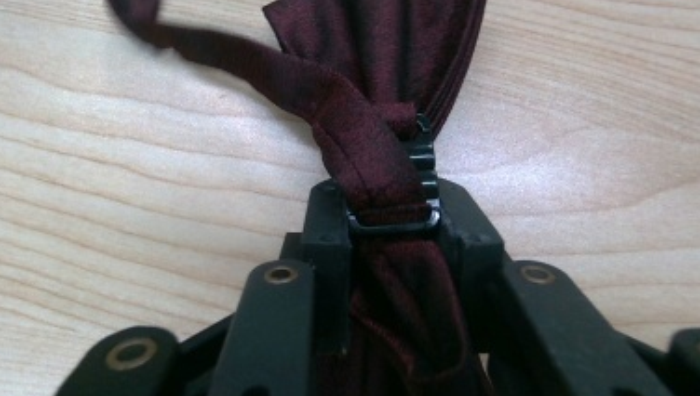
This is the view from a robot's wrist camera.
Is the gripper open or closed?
Closed on the fabric
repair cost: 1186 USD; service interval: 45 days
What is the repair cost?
The repair cost is 1186 USD.
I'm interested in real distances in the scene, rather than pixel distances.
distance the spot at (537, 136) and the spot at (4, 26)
~16.3 cm
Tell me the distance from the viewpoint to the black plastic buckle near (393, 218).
~8.5 cm
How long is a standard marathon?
A standard marathon is about 42.2 kilometres long.
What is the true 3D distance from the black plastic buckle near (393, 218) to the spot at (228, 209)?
~5.4 cm
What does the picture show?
A black gripper is holding a dark red piece of fabric with a strap and a buckle above a light wood-grain surface.
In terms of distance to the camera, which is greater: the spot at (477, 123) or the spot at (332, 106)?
The spot at (477, 123)
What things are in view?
Dark red fabric, strap, buckle, black gripper, wood-grain surface
